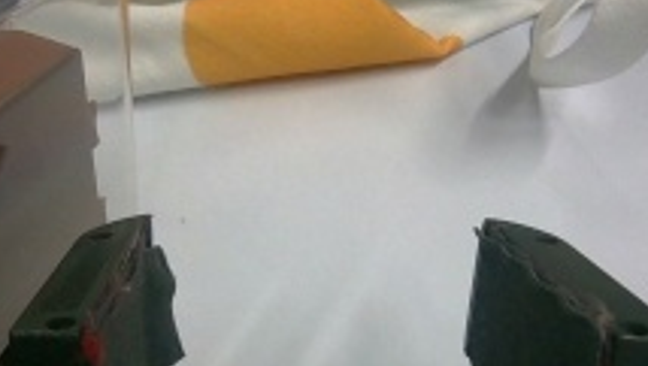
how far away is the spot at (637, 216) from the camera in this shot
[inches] 7.5 in
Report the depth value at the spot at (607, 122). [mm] 223 mm
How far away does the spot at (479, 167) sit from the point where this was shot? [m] 0.195 m
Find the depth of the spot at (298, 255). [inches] 6.2 in
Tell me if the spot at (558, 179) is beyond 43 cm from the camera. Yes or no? no
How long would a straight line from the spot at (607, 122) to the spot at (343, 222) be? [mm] 105 mm
